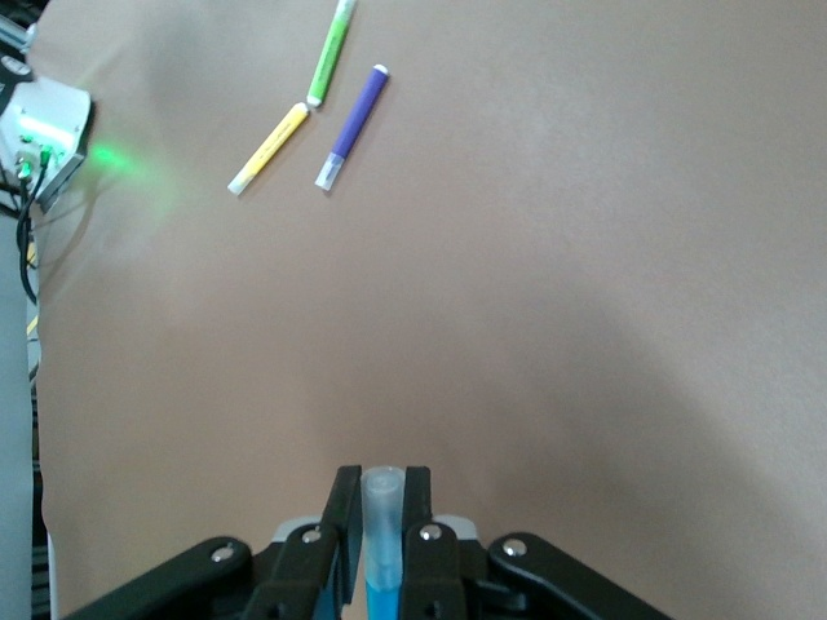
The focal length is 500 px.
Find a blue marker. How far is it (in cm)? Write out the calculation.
Position in the image: (377, 78)
Opposite edges: (321, 187), (384, 66)
Size in the image = √((384 - 321)² + (187 - 66)²) = 136 px
Physical size ≈ 13.2 cm
Distance from the camera = focal length · physical size / size in the image = 500 · 13.2 / 136 = 48.5 cm
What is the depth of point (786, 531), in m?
0.249
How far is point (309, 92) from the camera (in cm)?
54.0
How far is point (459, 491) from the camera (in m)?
0.350
